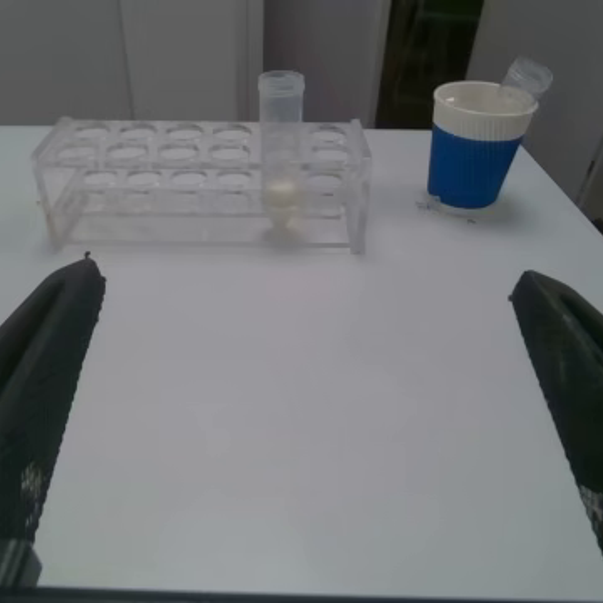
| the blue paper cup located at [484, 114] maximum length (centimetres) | 10 |
